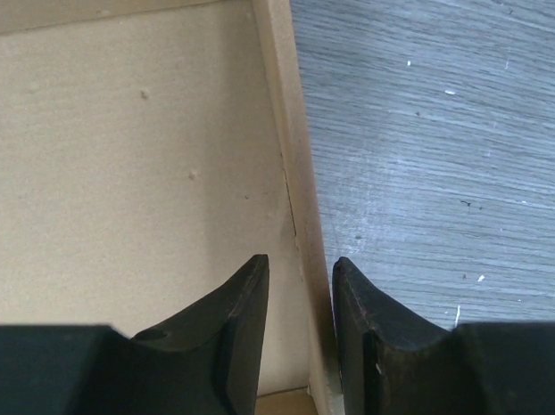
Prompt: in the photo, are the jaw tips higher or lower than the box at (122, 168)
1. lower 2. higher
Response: 1

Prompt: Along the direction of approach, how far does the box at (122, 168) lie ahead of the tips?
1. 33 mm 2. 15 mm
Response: 1

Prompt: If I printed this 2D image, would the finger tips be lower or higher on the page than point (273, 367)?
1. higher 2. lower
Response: 1

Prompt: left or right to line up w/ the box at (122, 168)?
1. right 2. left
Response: 2

